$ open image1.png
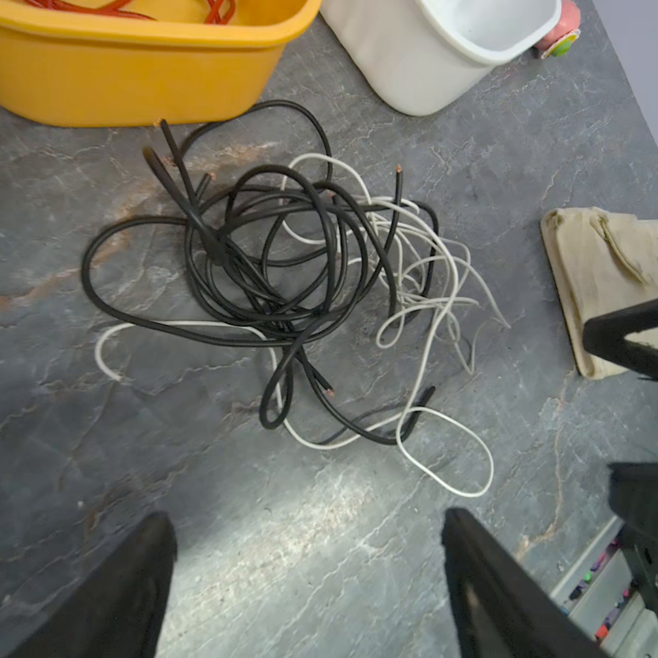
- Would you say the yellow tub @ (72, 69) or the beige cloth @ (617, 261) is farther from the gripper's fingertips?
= beige cloth
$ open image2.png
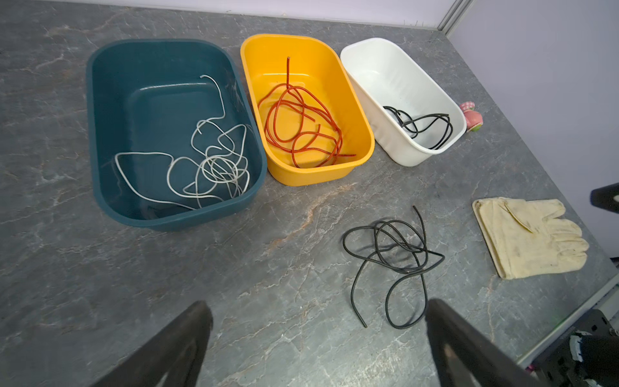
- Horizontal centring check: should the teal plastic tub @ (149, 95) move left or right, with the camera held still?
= right
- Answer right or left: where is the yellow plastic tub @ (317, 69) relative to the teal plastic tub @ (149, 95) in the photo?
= right
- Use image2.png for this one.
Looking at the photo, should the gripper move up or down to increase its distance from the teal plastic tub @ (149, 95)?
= down
